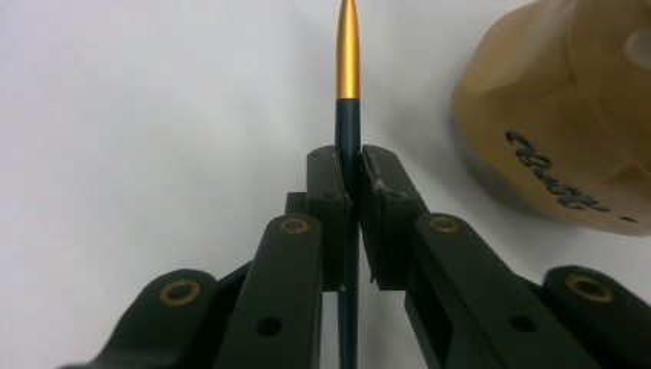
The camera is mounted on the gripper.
1. Where in the image do you see the tan brush-holder cup, and how far from the camera (in cm)?
(564, 116), 7.9 cm
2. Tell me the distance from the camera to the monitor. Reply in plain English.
I don't see a monitor.
3. Which one's nearer, pixel (426, 234) or pixel (294, 74)? Reply in plain English.
Measured from the camera, the closer of pixel (426, 234) and pixel (294, 74) is pixel (426, 234).
